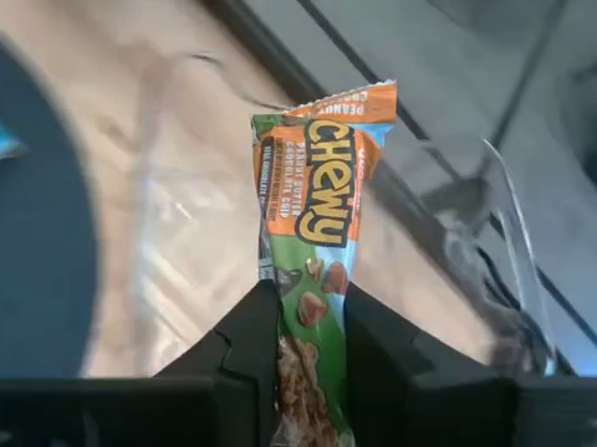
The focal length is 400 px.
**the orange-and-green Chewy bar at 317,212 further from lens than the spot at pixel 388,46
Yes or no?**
no

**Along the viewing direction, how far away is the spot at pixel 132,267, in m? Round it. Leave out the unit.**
0.24

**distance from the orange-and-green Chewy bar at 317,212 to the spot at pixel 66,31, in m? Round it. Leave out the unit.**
0.27

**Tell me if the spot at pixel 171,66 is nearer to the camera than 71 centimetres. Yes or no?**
yes

